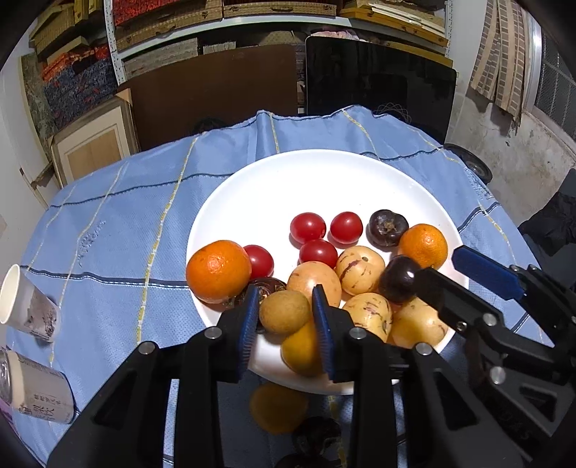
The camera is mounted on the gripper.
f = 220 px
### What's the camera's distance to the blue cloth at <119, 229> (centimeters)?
approximately 23.7 cm

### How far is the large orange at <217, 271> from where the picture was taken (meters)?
approximately 0.132 m

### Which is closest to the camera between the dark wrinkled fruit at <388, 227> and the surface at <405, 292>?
the surface at <405, 292>

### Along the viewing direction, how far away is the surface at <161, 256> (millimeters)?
approximately 211 mm

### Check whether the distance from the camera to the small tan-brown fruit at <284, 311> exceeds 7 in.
no

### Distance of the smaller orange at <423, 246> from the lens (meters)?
approximately 0.152 m

